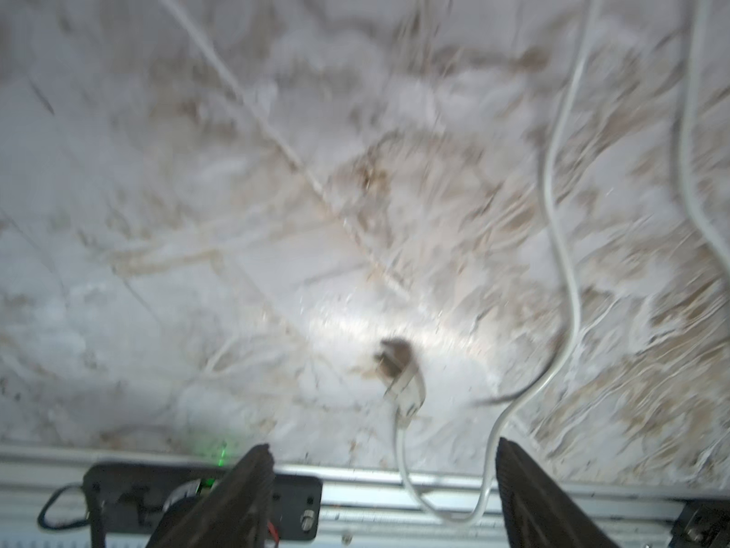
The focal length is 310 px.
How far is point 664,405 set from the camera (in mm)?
281

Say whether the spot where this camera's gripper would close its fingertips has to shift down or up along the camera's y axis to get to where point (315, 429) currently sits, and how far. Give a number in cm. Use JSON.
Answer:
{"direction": "down", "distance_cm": 7.9}

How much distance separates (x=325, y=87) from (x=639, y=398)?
37.9 centimetres

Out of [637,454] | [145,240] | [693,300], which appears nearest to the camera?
[145,240]

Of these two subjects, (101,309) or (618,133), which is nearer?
(618,133)

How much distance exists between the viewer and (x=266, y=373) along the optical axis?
0.861 feet

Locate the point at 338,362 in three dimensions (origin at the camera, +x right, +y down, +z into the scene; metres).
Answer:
(-0.022, 0.071, 0.261)

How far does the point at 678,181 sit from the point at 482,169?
0.160 m

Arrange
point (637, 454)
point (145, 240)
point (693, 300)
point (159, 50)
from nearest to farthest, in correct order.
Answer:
point (159, 50) < point (145, 240) < point (693, 300) < point (637, 454)

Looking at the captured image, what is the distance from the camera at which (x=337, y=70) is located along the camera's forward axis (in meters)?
0.207

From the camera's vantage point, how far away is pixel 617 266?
9.61 inches

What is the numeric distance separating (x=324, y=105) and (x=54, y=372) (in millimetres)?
285

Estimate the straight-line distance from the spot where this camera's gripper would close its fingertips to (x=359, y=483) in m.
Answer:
0.246

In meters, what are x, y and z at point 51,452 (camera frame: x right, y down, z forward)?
(-0.268, 0.144, 0.278)

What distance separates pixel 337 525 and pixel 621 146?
0.407m

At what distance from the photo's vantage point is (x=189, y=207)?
0.227 m

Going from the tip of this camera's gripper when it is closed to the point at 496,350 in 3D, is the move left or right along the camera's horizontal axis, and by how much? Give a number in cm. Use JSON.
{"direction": "right", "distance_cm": 11.0}

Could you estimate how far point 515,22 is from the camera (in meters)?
0.201

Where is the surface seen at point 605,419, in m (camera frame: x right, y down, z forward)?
(0.240, 0.136, 0.284)

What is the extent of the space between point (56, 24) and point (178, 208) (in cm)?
11.1

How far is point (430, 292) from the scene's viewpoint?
0.810ft

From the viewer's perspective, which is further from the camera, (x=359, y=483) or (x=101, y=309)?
(x=359, y=483)

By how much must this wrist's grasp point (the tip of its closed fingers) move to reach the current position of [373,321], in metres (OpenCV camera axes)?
(0.001, -0.016, 0.159)

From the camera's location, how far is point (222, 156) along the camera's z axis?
0.219 m

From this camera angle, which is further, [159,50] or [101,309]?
[101,309]

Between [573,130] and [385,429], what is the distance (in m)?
0.276

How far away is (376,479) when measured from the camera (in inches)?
11.61
